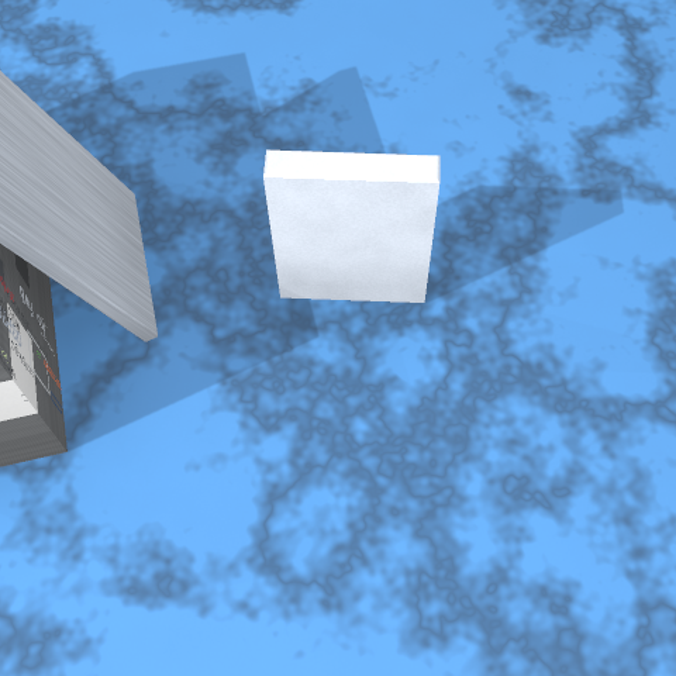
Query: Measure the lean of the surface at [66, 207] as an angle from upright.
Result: 21 degrees
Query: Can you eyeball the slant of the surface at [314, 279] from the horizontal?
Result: 90 degrees
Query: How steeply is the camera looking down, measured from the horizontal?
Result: 61 degrees
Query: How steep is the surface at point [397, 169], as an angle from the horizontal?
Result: 0 degrees
